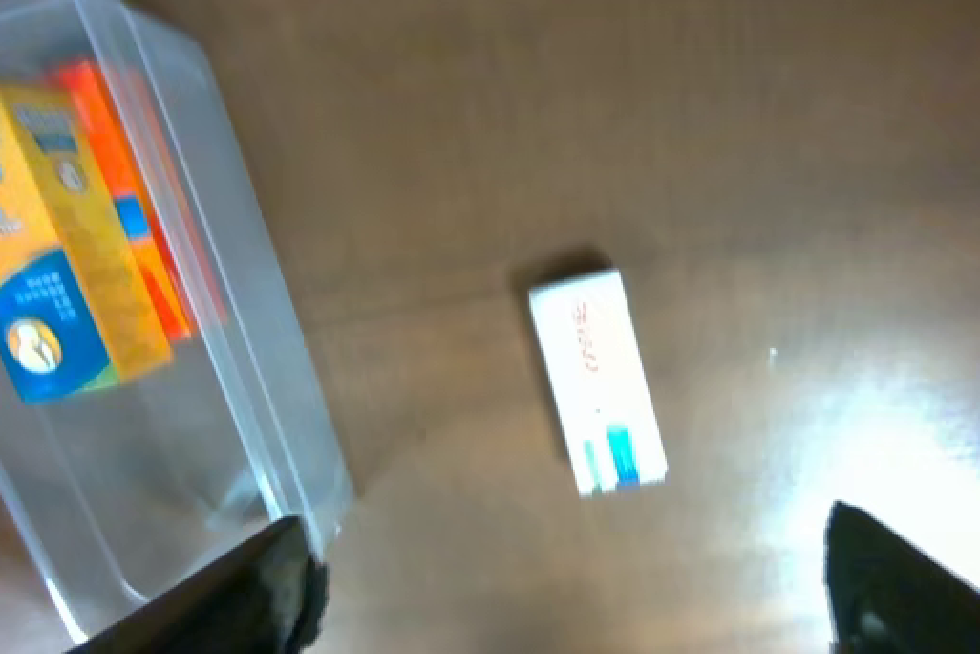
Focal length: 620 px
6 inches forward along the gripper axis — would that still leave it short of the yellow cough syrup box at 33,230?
Yes
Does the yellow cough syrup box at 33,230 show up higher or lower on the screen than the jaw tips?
In the photo, the yellow cough syrup box at 33,230 appears higher than the jaw tips.
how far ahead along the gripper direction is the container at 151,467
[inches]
9.8 inches ahead.
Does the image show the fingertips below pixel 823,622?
No.
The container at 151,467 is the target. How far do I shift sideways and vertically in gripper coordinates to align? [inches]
Shift 10.0 inches to the left and 7.0 inches down.
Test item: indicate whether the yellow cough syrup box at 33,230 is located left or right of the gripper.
Left, no doubt.
